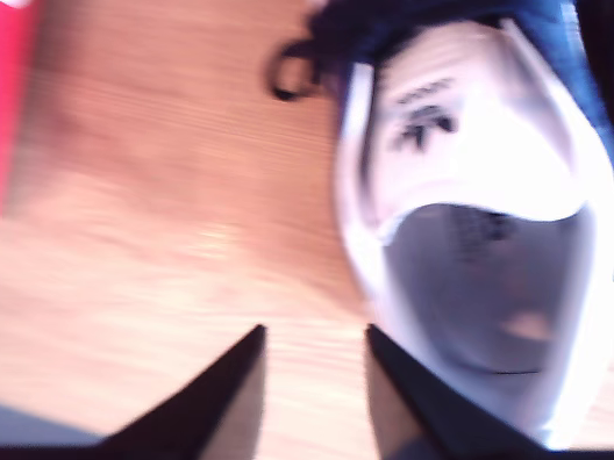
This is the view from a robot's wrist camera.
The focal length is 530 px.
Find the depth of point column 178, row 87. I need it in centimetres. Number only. 25.1
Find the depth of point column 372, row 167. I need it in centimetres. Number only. 15.9
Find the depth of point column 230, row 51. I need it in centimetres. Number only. 24.4
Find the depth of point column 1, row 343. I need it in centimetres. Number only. 28.4
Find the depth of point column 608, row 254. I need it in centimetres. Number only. 13.4
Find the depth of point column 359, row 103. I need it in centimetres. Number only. 15.6
